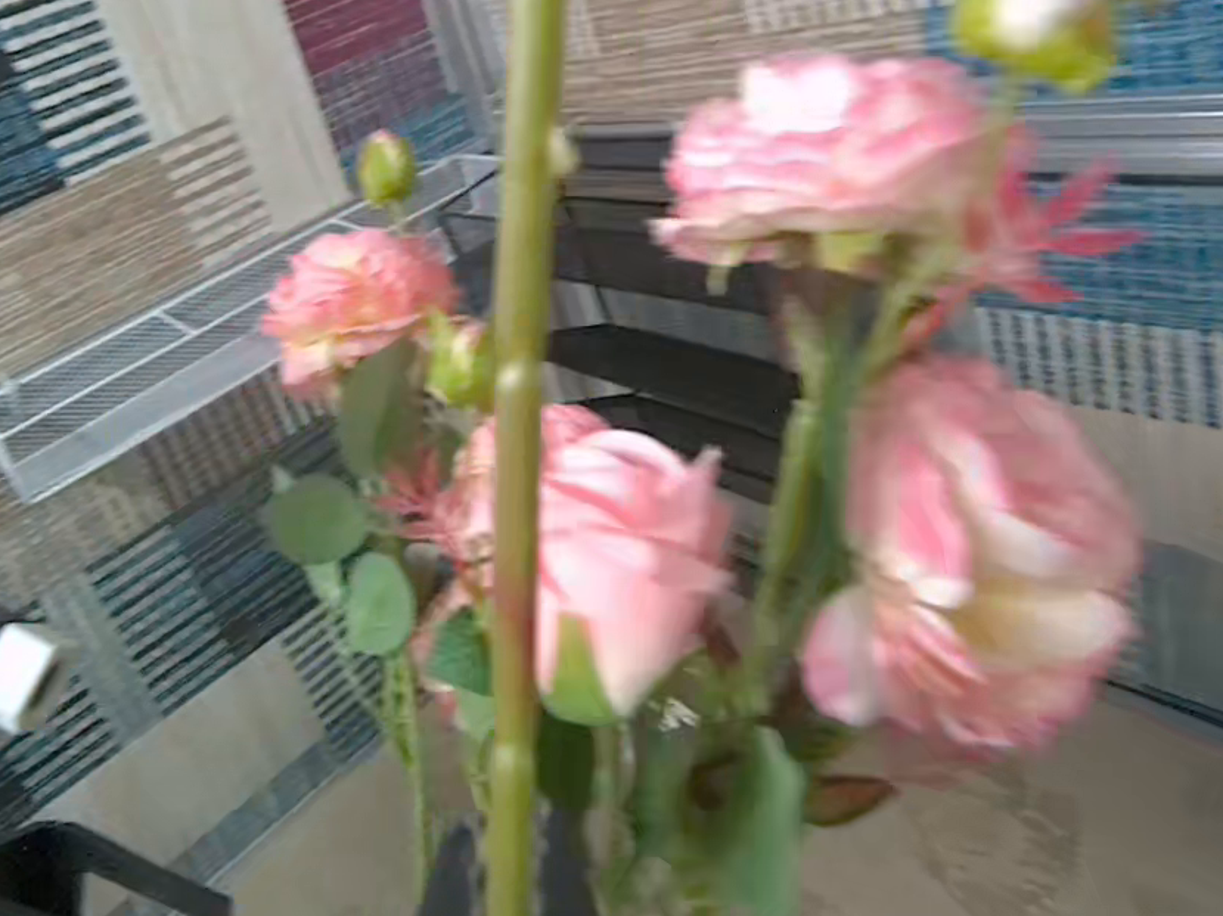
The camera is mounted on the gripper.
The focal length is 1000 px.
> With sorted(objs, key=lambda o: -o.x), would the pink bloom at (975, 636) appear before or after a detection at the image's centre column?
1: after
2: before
2
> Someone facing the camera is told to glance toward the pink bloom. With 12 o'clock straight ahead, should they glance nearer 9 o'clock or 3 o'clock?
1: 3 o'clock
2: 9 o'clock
2
